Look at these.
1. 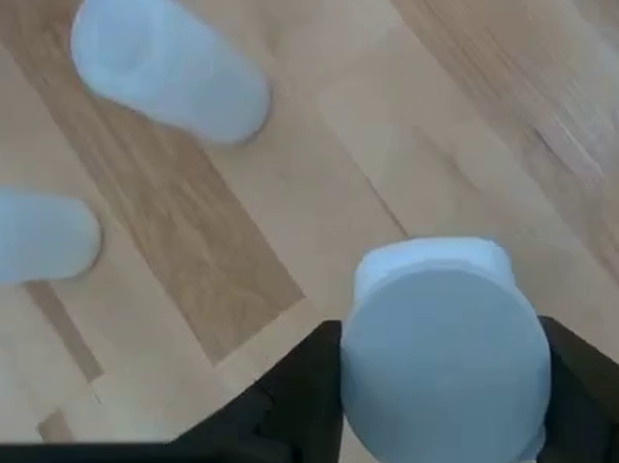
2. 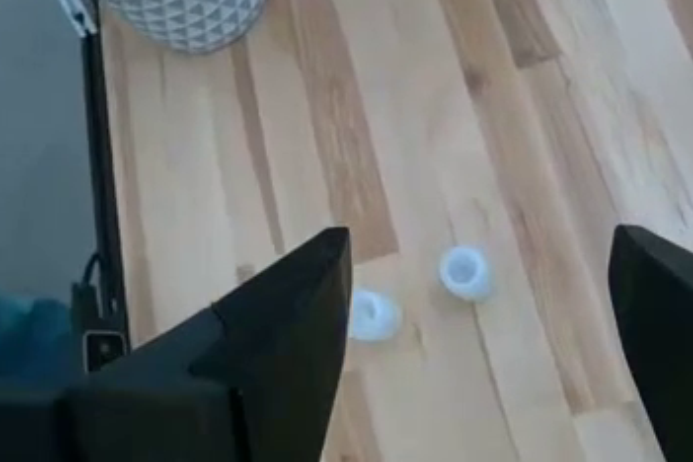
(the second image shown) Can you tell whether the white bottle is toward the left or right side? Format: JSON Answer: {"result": "right"}
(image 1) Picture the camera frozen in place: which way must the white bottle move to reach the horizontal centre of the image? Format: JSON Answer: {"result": "right"}
